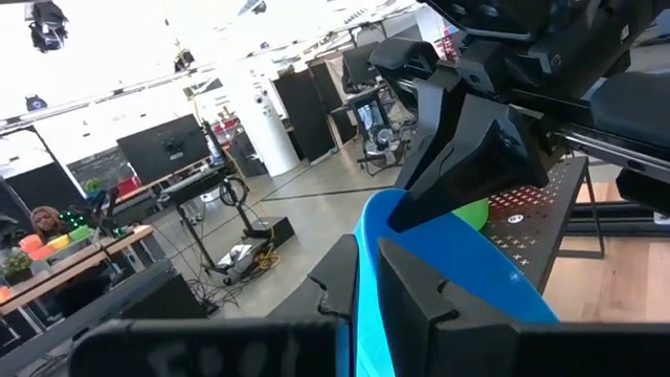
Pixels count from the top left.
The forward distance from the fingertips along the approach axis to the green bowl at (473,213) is 23.9 cm.
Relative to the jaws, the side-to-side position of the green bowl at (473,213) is 13.5 cm to the right.
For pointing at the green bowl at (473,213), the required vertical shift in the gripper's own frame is down.
